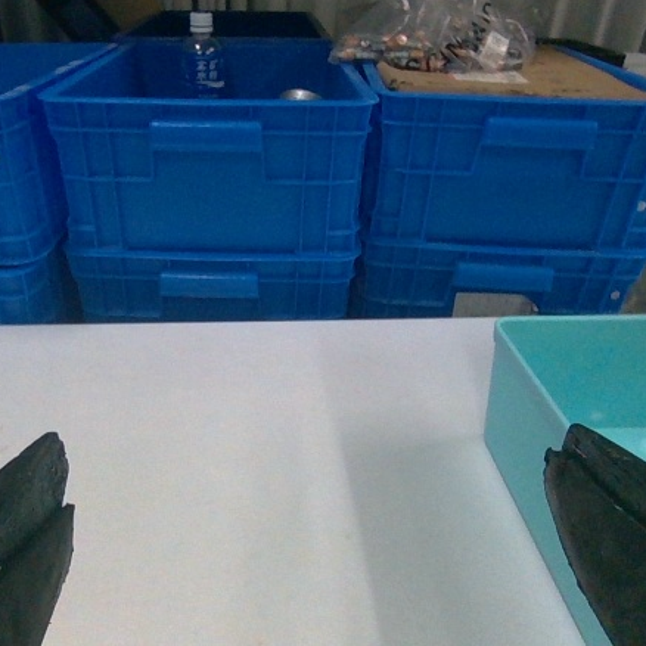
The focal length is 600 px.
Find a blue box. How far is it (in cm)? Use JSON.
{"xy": [474, 170], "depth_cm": 60.9}
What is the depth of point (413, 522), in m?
0.389
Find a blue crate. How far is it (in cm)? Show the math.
Location: (241, 173)
Endpoints: (59, 146), (363, 146)
Size in pixels = 363 - 59 = 304 px
True size: about 28.9 cm
Depth = focal length * true size / size in pixels = 600 * 28.9 / 304 = 57.0 cm
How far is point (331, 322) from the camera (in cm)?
60.6
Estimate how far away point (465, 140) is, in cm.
59.7
